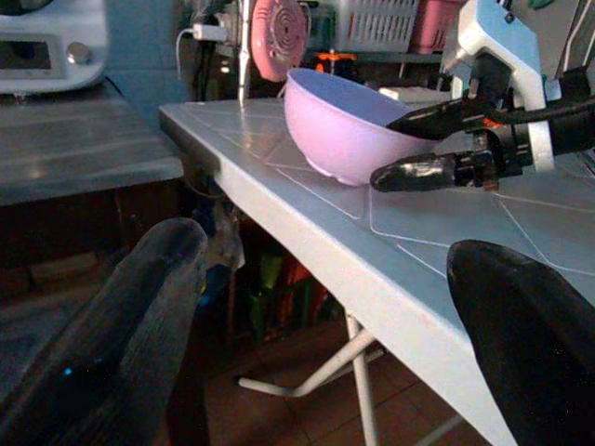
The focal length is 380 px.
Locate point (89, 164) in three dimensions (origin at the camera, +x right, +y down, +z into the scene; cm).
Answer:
(-20.3, -5.4, 35.8)

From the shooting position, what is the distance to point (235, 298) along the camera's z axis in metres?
0.99

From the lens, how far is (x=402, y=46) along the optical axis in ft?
3.02

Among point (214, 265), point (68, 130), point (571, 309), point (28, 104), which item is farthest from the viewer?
point (214, 265)

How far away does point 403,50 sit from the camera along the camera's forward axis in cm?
92.9

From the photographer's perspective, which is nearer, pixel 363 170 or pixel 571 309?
pixel 571 309

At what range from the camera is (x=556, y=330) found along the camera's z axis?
0.203 feet

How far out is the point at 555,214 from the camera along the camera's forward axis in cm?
29.1

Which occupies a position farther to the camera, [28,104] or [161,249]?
[28,104]

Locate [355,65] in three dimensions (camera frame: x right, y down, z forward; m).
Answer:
(0.109, -0.312, 0.754)

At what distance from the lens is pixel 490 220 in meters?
0.28

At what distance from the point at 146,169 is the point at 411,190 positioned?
0.822 feet

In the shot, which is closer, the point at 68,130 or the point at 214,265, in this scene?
the point at 68,130

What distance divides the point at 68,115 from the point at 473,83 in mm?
537

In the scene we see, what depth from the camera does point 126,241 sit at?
0.40m

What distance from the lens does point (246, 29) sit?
0.68 metres

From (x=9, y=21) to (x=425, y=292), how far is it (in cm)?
76.3

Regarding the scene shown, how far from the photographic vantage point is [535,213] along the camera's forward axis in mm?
292

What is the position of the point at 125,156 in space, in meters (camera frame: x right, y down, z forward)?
(-0.179, -0.066, 0.383)

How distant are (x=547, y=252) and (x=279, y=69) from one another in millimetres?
576

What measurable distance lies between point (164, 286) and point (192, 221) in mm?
29

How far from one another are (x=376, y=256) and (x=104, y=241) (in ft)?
0.99

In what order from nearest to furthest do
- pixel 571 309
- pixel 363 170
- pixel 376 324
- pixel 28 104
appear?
pixel 571 309, pixel 376 324, pixel 363 170, pixel 28 104
